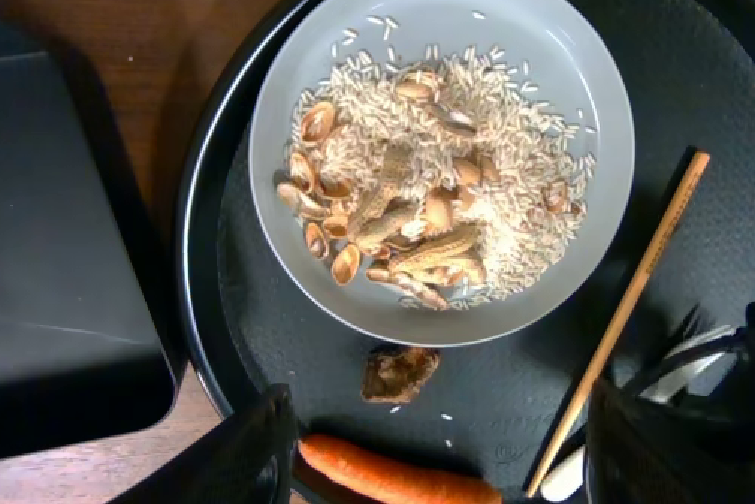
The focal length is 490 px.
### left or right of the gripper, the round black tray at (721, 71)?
right

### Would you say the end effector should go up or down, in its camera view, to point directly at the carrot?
down

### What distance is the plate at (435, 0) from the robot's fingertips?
19 centimetres

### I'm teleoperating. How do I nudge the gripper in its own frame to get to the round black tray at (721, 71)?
15 centimetres to the right, 4 centimetres up, 20 centimetres forward

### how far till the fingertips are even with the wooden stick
19 centimetres

